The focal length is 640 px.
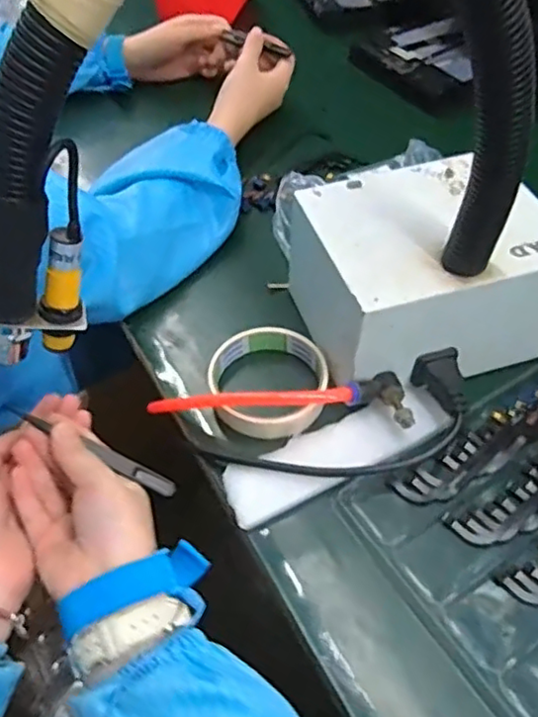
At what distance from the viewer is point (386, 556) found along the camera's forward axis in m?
0.398

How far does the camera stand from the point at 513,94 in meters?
0.313

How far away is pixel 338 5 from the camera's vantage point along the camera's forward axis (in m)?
0.841

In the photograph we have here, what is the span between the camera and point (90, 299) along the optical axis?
0.480m

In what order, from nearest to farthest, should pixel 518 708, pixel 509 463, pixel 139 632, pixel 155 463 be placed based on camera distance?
pixel 139 632 → pixel 518 708 → pixel 509 463 → pixel 155 463

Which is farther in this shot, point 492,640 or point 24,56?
point 492,640

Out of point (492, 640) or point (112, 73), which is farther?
point (112, 73)

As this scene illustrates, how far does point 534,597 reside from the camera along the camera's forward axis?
38.6 centimetres

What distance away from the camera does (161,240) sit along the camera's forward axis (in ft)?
1.693

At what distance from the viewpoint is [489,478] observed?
0.429 m

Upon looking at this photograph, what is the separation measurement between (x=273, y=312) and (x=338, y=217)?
15.7 cm

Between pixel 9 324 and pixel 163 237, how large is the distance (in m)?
0.221

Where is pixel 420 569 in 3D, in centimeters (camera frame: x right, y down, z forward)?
(8.9, 12.5, 39.2)

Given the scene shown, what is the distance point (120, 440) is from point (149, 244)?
10.78 inches

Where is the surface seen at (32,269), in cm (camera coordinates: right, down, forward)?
(-11.7, -4.4, 30.4)

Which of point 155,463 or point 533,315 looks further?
point 155,463

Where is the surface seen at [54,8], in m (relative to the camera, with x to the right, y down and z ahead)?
(-0.079, -0.128, 0.225)

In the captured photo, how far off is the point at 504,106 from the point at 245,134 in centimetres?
38.5

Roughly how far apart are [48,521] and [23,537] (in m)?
0.016

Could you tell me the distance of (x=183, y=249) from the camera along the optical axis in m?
0.535

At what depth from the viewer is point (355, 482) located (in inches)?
16.72

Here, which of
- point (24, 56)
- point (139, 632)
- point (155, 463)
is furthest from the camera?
point (155, 463)

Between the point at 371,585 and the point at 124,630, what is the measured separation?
162 mm
